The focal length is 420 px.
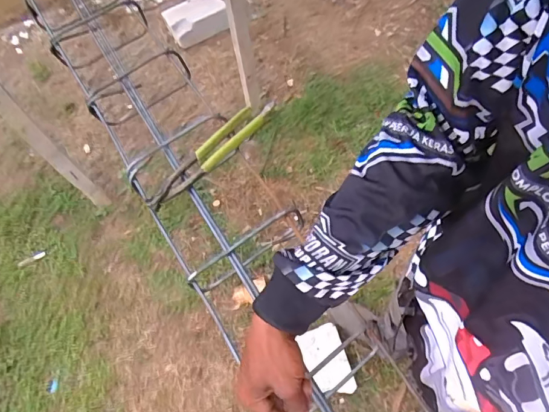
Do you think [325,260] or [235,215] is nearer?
[325,260]

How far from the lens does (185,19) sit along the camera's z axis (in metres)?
2.070

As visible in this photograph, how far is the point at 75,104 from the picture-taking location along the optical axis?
2.020m

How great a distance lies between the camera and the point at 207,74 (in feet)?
6.468

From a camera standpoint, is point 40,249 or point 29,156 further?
point 29,156

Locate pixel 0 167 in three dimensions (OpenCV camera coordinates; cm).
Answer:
(-106.9, -14.4, 182.3)

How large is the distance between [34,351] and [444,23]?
4.990ft

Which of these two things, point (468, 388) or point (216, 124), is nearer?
point (468, 388)

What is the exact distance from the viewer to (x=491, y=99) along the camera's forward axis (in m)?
0.301

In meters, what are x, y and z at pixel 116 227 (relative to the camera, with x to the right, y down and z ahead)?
(-0.570, 0.086, 1.630)

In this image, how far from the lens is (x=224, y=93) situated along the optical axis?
1.946m

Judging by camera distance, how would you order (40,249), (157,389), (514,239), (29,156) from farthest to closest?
(29,156) > (40,249) > (157,389) > (514,239)

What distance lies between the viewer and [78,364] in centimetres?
138.0

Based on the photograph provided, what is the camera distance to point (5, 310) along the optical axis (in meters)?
1.494

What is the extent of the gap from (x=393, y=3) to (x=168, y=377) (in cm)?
191.6

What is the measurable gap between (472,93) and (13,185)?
1875 millimetres

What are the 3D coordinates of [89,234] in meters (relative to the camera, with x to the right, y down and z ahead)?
(-0.665, 0.109, 1.624)

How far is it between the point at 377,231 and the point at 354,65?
66.42 inches

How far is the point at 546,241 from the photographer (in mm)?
226

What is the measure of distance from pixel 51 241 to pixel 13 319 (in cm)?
29.0

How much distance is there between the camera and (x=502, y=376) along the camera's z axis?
12.10 inches

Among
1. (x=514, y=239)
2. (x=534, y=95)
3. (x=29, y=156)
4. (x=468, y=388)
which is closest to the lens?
(x=534, y=95)

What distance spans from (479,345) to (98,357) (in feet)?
4.357
